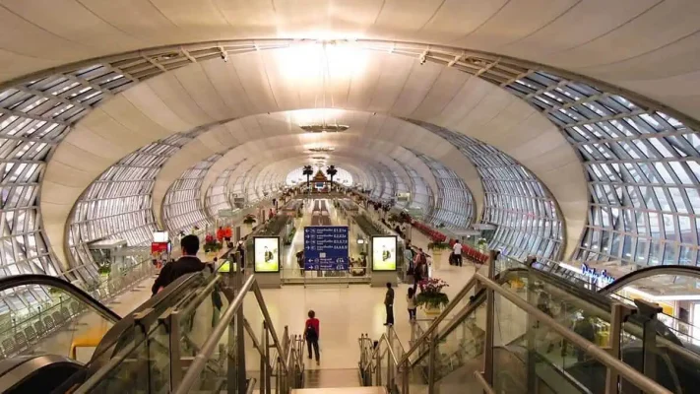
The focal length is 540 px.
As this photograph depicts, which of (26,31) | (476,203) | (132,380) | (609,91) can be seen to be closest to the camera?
(132,380)

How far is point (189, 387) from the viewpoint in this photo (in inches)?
96.3

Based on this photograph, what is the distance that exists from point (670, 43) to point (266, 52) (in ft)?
51.9

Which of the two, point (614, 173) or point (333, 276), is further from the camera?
point (614, 173)

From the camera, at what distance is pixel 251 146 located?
57.9 meters

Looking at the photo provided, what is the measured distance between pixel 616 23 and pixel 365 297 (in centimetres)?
1064

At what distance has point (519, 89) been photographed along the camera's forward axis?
24.2 meters

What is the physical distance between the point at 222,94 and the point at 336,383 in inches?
749

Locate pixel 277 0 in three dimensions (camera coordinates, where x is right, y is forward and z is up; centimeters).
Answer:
(-193, 1421, 519)

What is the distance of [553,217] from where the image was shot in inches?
1378

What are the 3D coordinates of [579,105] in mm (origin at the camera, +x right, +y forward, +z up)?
(9599, 22484, 3811)

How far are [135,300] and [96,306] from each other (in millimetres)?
9229

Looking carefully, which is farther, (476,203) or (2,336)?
(476,203)

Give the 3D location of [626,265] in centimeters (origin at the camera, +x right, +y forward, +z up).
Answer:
(1159, 2252, -287)

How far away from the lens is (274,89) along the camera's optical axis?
89.2 feet

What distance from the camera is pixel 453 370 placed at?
572cm

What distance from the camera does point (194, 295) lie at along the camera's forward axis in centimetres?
333

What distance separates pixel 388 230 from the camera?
22438mm

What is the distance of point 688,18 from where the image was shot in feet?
35.5

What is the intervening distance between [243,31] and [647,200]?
19545mm

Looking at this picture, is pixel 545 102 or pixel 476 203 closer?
pixel 545 102

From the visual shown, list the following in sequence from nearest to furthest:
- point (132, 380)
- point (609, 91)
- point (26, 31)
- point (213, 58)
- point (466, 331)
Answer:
point (132, 380) < point (466, 331) < point (26, 31) < point (609, 91) < point (213, 58)

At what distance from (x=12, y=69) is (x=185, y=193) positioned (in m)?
44.5
